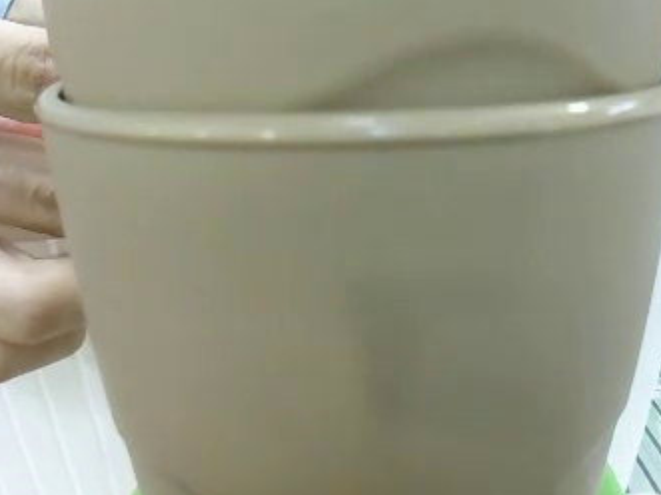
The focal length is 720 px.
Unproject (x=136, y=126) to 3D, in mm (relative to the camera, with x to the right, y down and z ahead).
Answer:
(-18, -11, 65)

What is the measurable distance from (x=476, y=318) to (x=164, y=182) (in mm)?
32

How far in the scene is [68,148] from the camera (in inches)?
2.80

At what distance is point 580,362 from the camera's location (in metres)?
0.076

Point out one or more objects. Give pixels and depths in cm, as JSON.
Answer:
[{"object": "cups", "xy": [356, 340], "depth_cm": 6.8}]

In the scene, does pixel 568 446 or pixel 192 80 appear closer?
pixel 192 80

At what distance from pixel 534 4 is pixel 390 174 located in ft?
0.063

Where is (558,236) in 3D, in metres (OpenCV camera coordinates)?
(0.021, -0.001, 0.066)

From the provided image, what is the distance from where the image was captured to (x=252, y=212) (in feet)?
0.208

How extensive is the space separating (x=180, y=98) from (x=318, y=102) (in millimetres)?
13

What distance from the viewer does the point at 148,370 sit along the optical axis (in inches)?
3.06

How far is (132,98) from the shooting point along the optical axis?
0.215 feet

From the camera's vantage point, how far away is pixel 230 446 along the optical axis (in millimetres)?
77

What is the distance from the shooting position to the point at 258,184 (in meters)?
0.062

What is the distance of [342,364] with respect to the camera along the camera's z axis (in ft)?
0.227

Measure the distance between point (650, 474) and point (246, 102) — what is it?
2.279 feet
